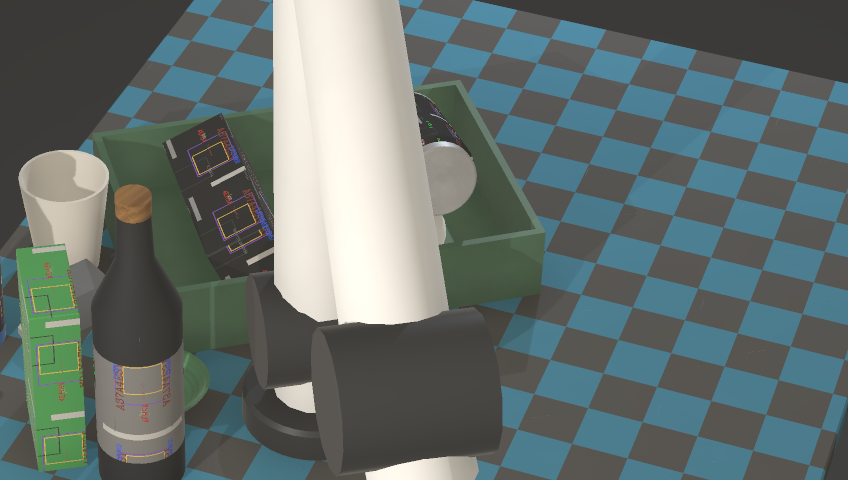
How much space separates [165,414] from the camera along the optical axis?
2.208 metres

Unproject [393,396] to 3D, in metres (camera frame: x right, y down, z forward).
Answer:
(-0.020, 0.104, 1.727)

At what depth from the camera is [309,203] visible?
2.165 meters

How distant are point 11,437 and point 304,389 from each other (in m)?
0.267

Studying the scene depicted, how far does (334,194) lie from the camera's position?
182.9 centimetres

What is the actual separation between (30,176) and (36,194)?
23 mm

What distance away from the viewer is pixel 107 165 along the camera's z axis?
2.506 metres

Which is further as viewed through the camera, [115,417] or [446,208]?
[446,208]

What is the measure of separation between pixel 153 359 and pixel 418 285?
446 mm

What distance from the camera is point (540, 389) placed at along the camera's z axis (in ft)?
7.839

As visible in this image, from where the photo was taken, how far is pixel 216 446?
2311mm

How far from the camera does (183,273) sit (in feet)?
8.186

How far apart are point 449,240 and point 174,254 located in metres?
0.270

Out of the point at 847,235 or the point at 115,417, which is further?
the point at 847,235

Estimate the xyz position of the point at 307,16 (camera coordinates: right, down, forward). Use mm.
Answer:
(-85, -164, 1904)

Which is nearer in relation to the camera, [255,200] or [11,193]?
[255,200]

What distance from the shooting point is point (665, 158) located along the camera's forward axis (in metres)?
2.681
